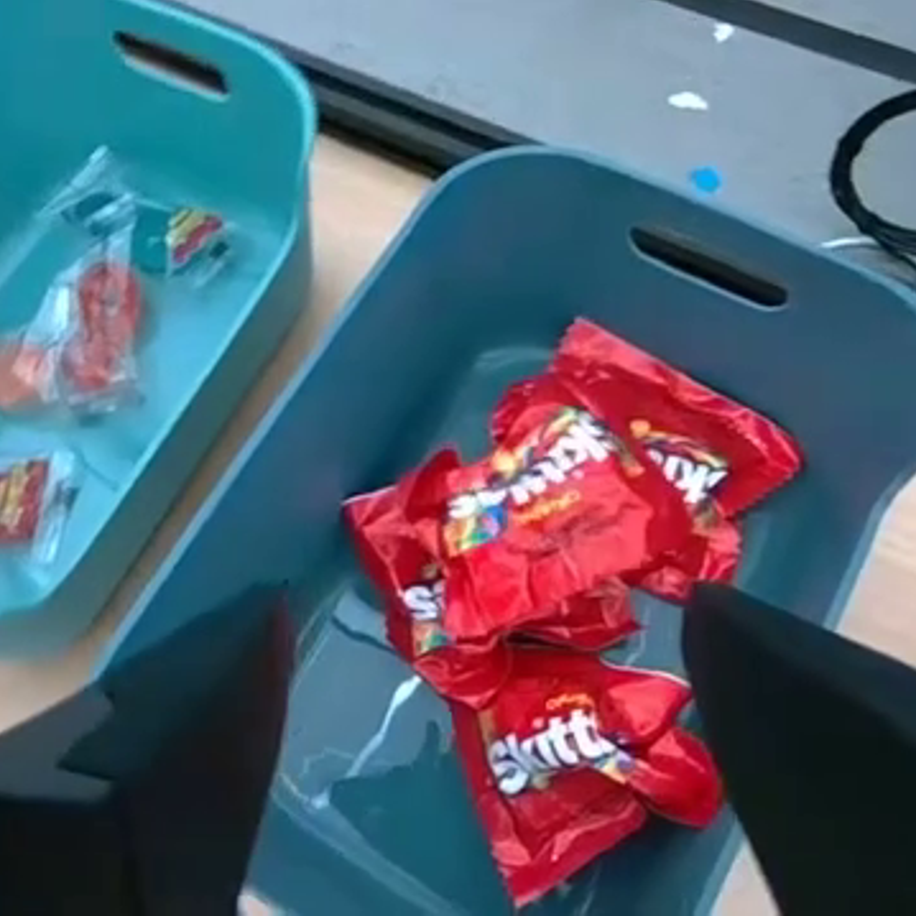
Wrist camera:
Horizontal direction the darker teal bin at column 516, row 256 must be moved in the image to align with the gripper: left.
the on-screen vertical direction for getting the darker teal bin at column 516, row 256 to the red packet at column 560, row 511 is down
From the red packet, the jaws are off to the left as seen in the photo.
